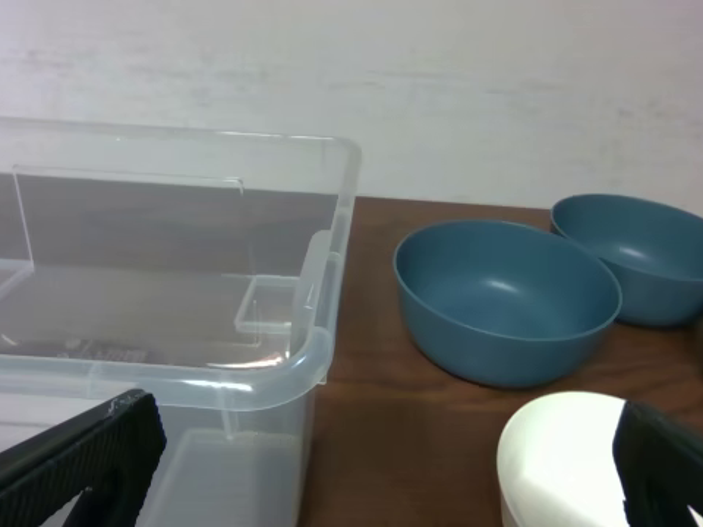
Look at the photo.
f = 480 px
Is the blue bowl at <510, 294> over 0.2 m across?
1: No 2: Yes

1

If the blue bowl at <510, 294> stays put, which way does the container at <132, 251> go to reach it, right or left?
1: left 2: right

2

